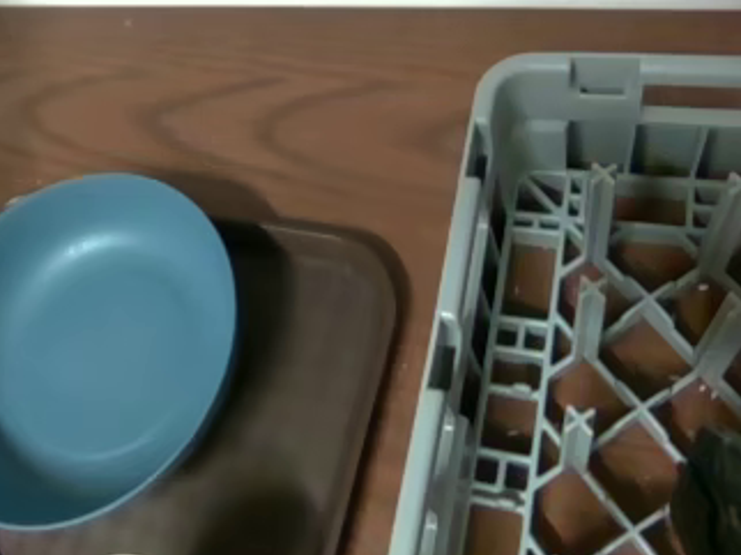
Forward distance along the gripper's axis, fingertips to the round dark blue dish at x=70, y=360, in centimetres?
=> About 30.5 cm.
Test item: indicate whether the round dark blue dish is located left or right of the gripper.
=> I'd say left.
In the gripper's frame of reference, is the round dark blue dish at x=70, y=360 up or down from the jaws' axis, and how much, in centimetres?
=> Move the gripper 19.4 cm down.
